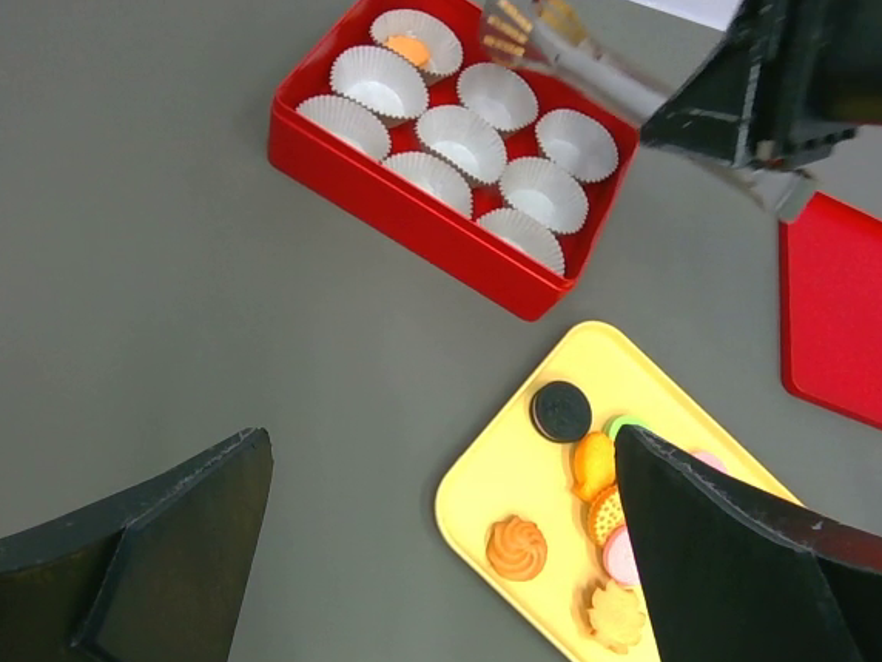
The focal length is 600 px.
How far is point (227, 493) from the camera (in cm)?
12.2
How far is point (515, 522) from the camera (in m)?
0.40
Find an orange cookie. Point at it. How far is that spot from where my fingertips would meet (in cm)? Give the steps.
Where the fingertips would meet: at (441, 441), depth ≈ 14.9 cm
Orange cookie: at (407, 50), depth ≈ 50.8 cm
Ahead = object depth − fingertip depth = 50.8 − 14.9 = 35.9 cm
Right of the fingertips ≈ -2.7 cm
Down from the fingertips ≈ -28.5 cm
Straight-line distance = √(ahead² + right² + down²) = √(35.9² + (-2.7)² + (-28.5)²) = 45.9 cm
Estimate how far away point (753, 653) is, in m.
0.08
